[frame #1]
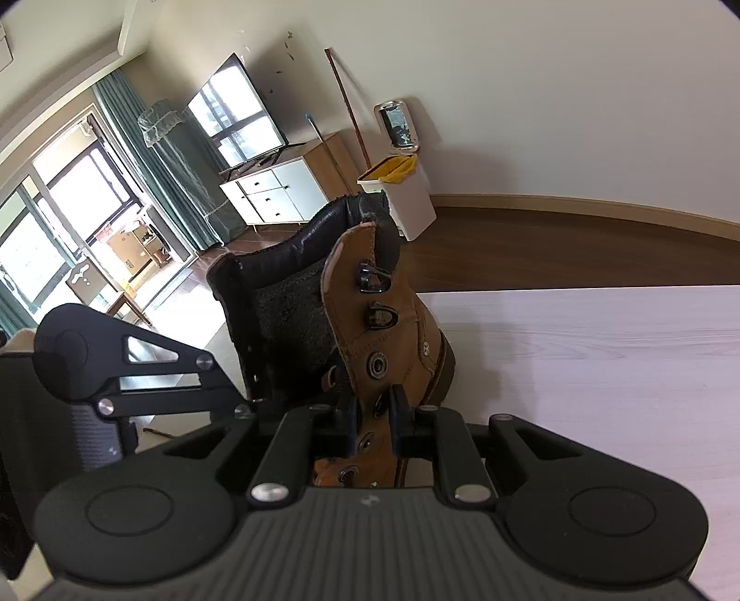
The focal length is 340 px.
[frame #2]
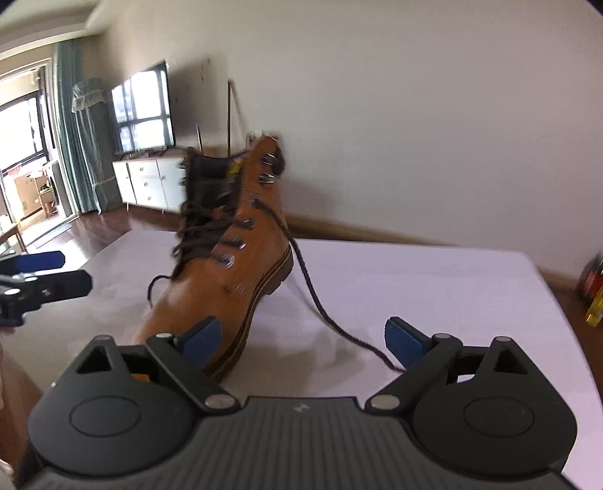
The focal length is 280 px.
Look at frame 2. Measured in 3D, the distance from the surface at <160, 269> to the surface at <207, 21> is 208 cm.
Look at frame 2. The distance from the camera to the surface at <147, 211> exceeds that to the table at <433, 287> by 222 cm.
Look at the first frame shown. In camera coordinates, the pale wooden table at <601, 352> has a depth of 22 cm.
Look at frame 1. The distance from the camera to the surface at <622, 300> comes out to 24 cm.
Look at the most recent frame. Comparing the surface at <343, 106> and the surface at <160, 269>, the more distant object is the surface at <343, 106>.
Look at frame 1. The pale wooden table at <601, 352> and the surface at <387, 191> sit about 142 cm from each other.
